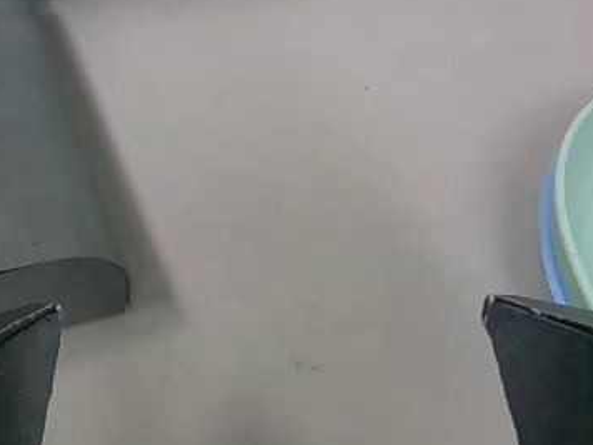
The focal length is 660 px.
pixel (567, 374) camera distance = 0.086 metres.
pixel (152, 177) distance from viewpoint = 0.199 metres.
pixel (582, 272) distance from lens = 0.142 metres.
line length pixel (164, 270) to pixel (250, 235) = 0.027 metres.
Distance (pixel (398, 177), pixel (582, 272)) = 0.078 metres.
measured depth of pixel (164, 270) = 0.178 metres.
